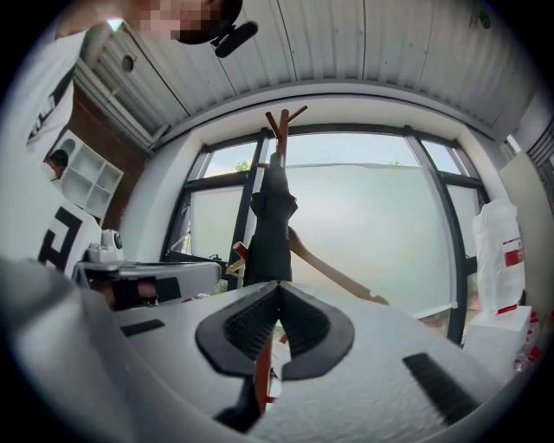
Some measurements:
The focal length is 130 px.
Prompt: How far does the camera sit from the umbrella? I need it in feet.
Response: Its depth is about 0.7 feet.

